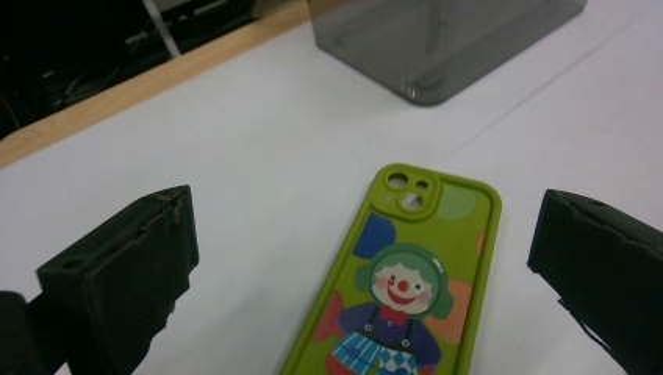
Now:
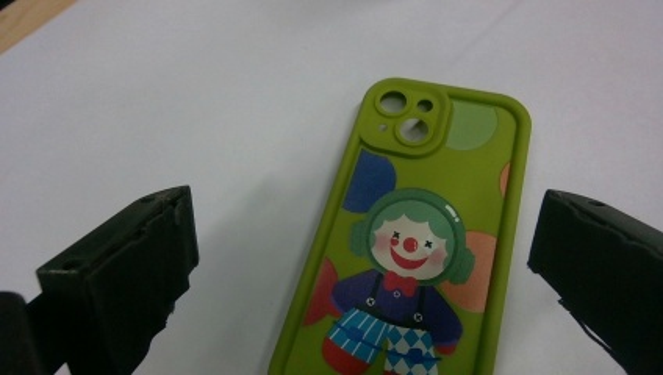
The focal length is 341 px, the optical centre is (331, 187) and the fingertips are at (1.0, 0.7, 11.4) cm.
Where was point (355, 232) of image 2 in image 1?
[360, 272]
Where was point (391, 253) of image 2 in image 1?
[388, 291]
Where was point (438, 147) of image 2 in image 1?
[430, 215]
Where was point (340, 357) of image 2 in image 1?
[339, 369]
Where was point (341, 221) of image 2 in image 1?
[350, 263]
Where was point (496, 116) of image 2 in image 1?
[475, 197]
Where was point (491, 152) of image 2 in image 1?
[471, 222]
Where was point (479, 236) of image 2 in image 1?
[458, 284]
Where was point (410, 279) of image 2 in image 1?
[401, 312]
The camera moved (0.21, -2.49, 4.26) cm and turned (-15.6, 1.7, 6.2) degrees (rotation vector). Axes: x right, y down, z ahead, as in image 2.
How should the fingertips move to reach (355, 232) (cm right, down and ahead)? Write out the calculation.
Match in image 1: (360, 272)
Lens distortion: small
With the camera's turn undone = (360, 272) rotated by (15.6, -1.7, -6.2) degrees = (353, 175)
Shift in y = 175 - 232 = -57 px
Pixels from centre = 175 - 187 = -12 px
Depth = (focal length × move down - pixels from centre × move ahead) / shift = (341 × (-2.49) - (-12) × 4.26) / (-57) = (-849.09 - (-51.12)) / (-57) = -797.97 / (-57) = 14.0 cm
Right of the camera = (x - centre x) × depth / focal length = (355 - 331) × 14.0 / 341 = 1.0 cm
Down from the camera = (y - centre y) × depth / focal length = (232 - 187) × 14.0 / 341 = 1.8 cm
Offset = (right, down, depth) - fingertips = (1.0, 1.8, 14.0) - (1.0, 0.7, 11.4) = (0.0, 1.1, 2.6) cm
Is that point where the fingertips would close? no
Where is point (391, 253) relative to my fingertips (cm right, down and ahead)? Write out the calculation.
Match in image 1: (388, 291)
Lens distortion: small
With the camera's turn undone = (388, 291) rotated by (15.6, -1.7, -6.2) degrees = (381, 189)
Shift in y = 189 - 253 = -64 px
Pixels from centre = 189 - 187 = 2 px
Depth = (focal length × move down - pixels from centre × move ahead) / shift = (341 × (-2.49) - 2 × 4.26) / (-64) = (-849.09 - 8.52) / (-64) = -857.61 / (-64) = 13.4 cm
Right of the camera = (x - centre x) × depth / focal length = (391 - 331) × 13.4 / 341 = 2.4 cm
Down from the camera = (y - centre y) × depth / focal length = (253 - 187) × 13.4 / 341 = 2.6 cm
Offset = (right, down, depth) - fingertips = (2.4, 2.6, 13.4) - (1.0, 0.7, 11.4) = (1.4, 1.9, 2.0) cm
Is that point where the fingertips would close? no
